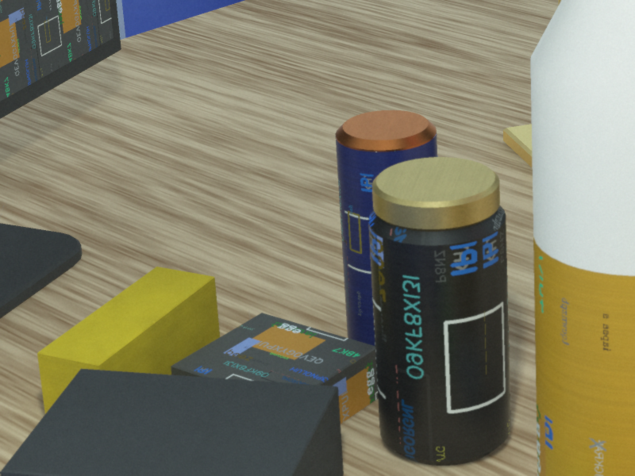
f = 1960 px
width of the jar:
6.5 centimetres
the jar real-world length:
15.0 centimetres
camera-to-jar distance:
92.2 centimetres
